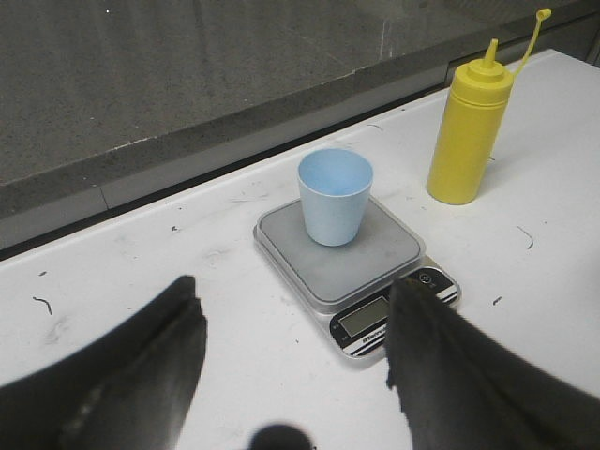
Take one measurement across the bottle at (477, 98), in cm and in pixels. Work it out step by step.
Physical size ≈ 6.2 cm
Edges: (451, 87), (504, 109)
Size in pixels = √((504 − 451)² + (109 − 87)²) = 57 px
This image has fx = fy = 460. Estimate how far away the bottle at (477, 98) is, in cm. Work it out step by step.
Distance = focal length × physical size ÷ size in pixels = 460 × 6.2 ÷ 57 = 50.0 cm
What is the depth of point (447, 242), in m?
0.539
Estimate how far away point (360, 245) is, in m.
0.486
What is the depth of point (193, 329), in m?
0.104
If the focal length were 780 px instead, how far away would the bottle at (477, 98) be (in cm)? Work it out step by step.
Distance = focal length × physical size ÷ size in pixels = 780 × 6.2 ÷ 57 = 84.8 cm
